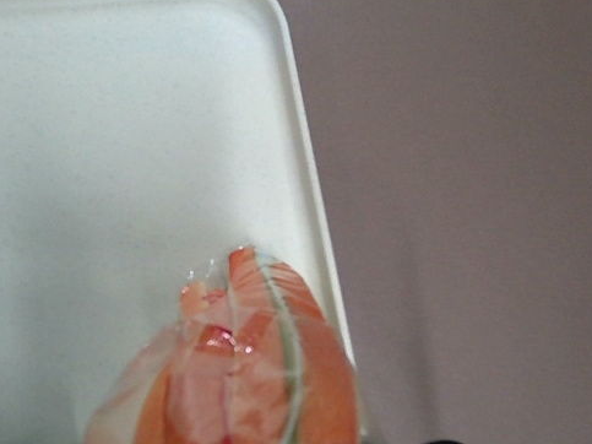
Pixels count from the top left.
Question: Which one is closer up, the sandwich near (238, 432) or point (87, 171)?
Answer: sandwich near (238, 432)

Question: Report the depth value at point (454, 82). Report lengths in m. Just the number.
Answer: 0.227

Question: Depth estimate for point (273, 325), please. Report lengths in m. Just the number.
Answer: 0.114

Question: Tell me the distance from the viewpoint to point (17, 296). Report lengths in m. Just the number.
Answer: 0.173

